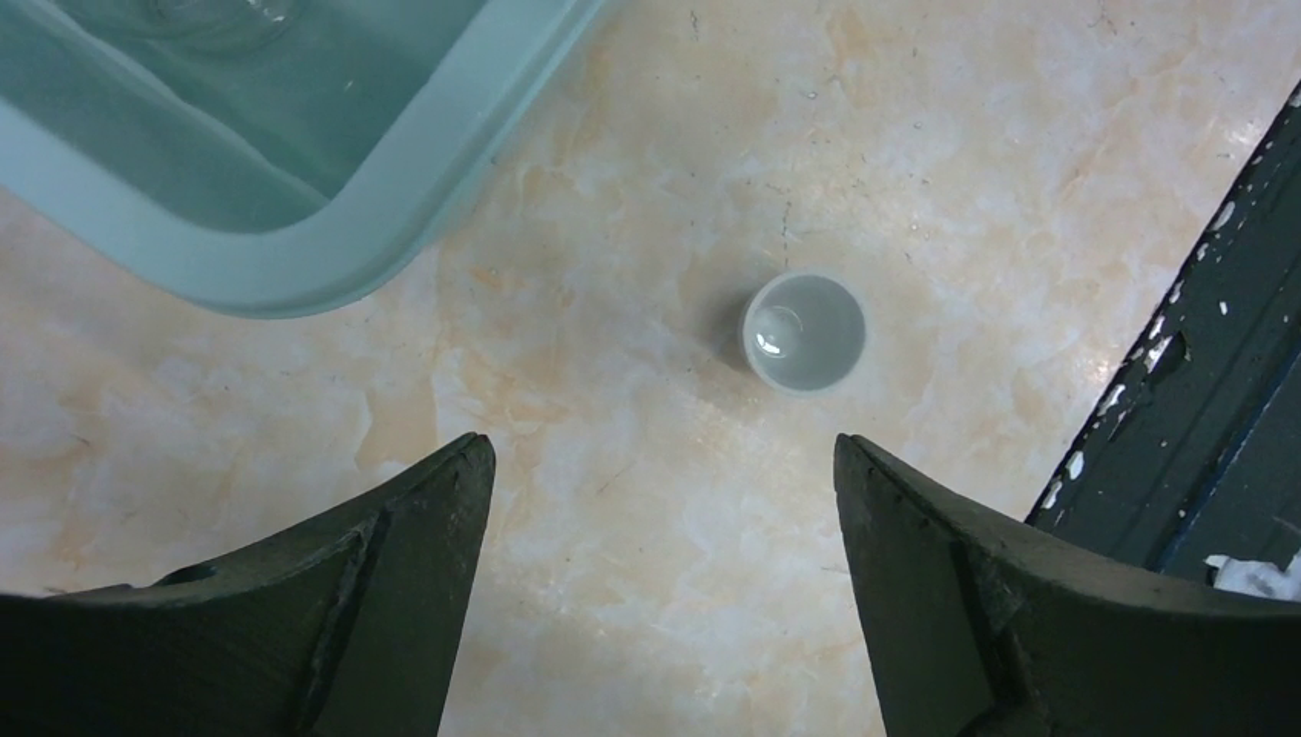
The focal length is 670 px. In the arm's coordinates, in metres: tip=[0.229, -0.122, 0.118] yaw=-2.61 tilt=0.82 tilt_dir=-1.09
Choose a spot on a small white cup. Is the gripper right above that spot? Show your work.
Small white cup: at (806, 321)
Going straight down, the gripper lands at: (646, 404)
Error right in the image ≈ 0.060 m
Error up in the image ≈ 0.032 m
Image right, in the arm's axes = (cos(yaw), sin(yaw)) = (cos(-2.61), sin(-2.61)) = (-0.862, -0.507)
Image up, in the arm's axes = (-sin(yaw), cos(yaw)) = (0.507, -0.862)
Move = error right * image right + error up * image up = 0.060 * (-0.862, -0.507) + 0.032 * (0.507, -0.862) = (-0.035, -0.058) m
New position = tip + move = (0.229, -0.122) + (-0.035, -0.058) = (0.194, -0.180) m
Length of the move = sqrt((-0.035)^2 + (-0.058)^2) = 0.068 m
Lined up (within 0.02 m)? 0.068 >= 0.02, so no
